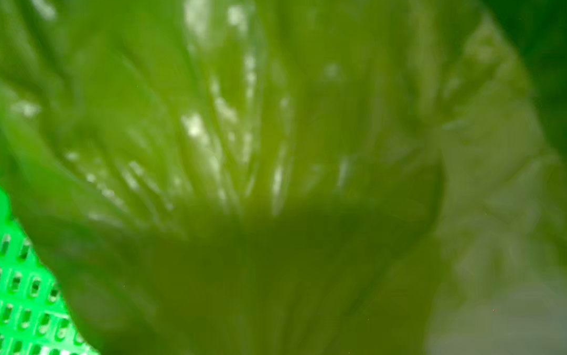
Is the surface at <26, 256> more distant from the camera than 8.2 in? no
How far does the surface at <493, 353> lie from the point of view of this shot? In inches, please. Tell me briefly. Looking through the camera, the surface at <493, 353> is about 2.8 in away.
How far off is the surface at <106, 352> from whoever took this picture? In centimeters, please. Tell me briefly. The surface at <106, 352> lies at roughly 8.3 cm from the camera.
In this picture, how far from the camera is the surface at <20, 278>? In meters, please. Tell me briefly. Measured from the camera, the surface at <20, 278> is 0.136 m away.
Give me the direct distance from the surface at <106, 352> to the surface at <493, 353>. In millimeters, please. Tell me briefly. The straight-line distance between the surface at <106, 352> and the surface at <493, 353> is 84 mm.
